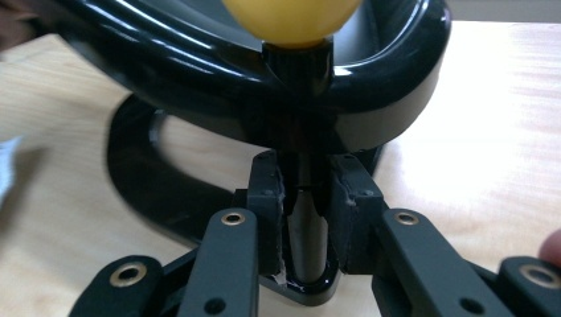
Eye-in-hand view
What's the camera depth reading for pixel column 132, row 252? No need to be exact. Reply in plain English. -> Estimated at 166 mm.
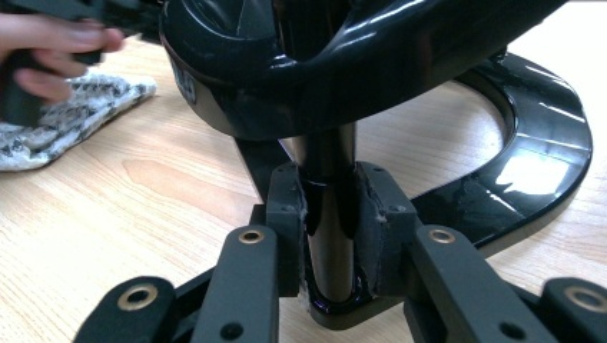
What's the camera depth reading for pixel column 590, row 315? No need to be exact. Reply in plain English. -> Estimated at 50 mm.
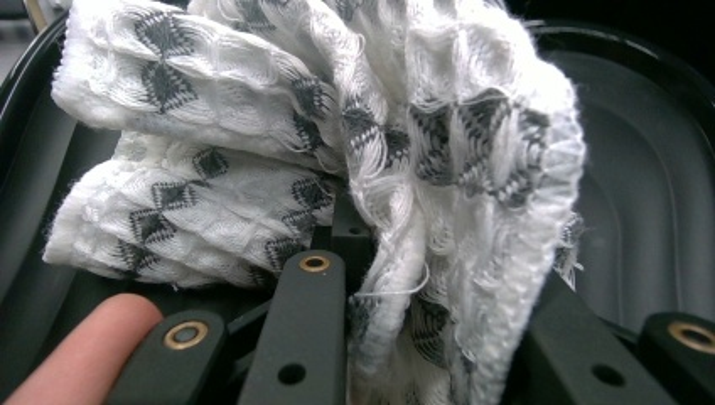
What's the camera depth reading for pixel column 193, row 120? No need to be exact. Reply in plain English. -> Estimated at 96 mm.
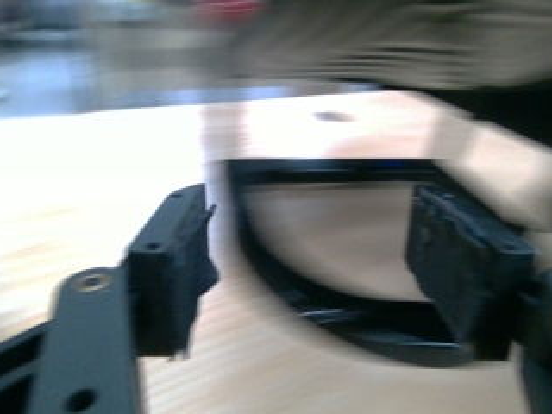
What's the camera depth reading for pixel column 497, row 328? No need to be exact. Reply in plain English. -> Estimated at 77 mm.
